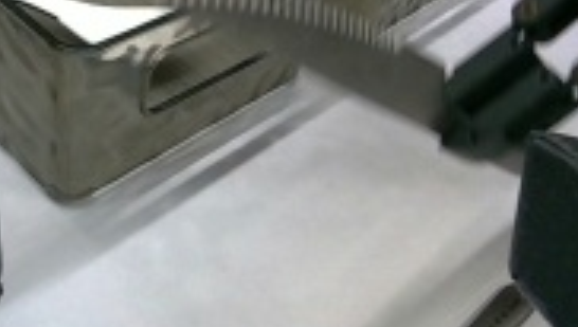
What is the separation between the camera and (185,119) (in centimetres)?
28.7

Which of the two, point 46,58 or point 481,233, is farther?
point 481,233

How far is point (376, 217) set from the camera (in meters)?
0.299

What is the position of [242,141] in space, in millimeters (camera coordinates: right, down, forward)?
(-22, -10, 311)

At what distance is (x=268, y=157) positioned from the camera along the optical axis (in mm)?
308

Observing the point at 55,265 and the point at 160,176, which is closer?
the point at 55,265

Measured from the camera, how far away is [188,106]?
0.283m

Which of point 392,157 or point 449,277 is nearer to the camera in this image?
point 449,277

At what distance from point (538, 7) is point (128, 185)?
16.2 centimetres

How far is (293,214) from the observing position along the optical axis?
0.944ft

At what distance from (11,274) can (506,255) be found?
198mm

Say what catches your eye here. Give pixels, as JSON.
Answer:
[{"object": "serrated knife", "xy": [325, 33]}]

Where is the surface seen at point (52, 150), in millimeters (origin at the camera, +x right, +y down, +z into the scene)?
(-87, -5, 243)

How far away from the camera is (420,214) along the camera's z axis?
30.6cm

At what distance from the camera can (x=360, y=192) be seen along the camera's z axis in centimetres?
30.6

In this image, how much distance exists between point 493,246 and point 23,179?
0.196 metres

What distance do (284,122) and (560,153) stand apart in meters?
0.234

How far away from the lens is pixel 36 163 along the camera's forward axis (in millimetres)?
257
